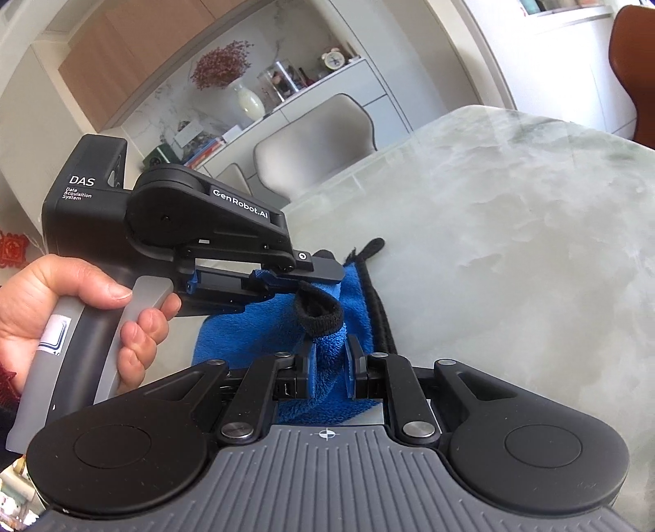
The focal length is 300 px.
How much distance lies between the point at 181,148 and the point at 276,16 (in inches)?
35.02

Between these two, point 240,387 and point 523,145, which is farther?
point 523,145

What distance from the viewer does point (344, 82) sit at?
1.070 meters

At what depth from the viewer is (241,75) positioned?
1.159 m

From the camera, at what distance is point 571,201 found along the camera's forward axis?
0.178 m

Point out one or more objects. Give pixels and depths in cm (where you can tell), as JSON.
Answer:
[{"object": "vase", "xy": [245, 102], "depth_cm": 122.1}, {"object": "towel", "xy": [327, 356]}, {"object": "grey chair", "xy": [315, 135], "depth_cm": 102.1}]

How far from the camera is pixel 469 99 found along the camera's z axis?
1105mm

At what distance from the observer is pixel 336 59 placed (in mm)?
1085

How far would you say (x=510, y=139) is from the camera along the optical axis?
0.982 ft

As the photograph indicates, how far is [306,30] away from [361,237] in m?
1.459

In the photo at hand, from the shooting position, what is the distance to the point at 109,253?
130mm

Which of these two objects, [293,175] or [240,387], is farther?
[293,175]

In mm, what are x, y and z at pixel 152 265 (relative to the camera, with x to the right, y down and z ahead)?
(-97, -3, 149)

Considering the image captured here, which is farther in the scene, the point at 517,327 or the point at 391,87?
the point at 391,87

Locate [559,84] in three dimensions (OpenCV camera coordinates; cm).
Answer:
(105.2, -85.5, 89.8)

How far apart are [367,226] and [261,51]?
143.4 centimetres

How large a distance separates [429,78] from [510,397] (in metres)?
1.365

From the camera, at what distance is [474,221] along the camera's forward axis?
23.5cm
